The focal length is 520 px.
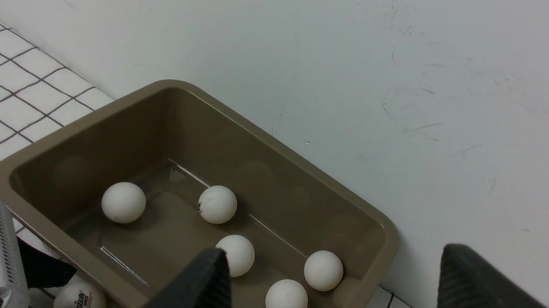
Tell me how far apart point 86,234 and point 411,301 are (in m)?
0.343

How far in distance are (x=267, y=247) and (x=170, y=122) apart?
0.174 m

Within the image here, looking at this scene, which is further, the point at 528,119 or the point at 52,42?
the point at 52,42

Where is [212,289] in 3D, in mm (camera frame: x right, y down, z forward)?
(-12, 26, 100)

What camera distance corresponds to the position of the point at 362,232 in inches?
20.24

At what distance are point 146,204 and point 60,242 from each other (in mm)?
158

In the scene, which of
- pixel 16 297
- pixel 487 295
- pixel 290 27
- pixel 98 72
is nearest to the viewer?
pixel 487 295

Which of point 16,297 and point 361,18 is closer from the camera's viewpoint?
point 16,297

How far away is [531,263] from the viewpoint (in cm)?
46.0

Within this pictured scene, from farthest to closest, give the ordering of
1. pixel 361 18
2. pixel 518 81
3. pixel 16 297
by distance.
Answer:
pixel 361 18
pixel 518 81
pixel 16 297

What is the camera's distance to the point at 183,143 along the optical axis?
0.591 meters

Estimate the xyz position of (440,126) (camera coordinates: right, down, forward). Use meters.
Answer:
(0.144, -0.024, 0.444)

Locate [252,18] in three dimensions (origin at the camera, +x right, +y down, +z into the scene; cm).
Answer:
(-2.1, -12.9, 49.7)

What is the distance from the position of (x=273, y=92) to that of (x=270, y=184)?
0.097 m

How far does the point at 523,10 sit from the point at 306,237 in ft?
1.016

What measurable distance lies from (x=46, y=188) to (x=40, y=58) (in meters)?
0.262

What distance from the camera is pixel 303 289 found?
503 millimetres

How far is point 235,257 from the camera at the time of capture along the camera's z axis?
0.503 metres

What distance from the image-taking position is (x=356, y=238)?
0.522 m

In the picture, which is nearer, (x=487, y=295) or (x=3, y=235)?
(x=487, y=295)

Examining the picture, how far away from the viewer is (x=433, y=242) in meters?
0.509

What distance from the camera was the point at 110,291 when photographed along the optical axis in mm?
391

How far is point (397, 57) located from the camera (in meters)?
0.435
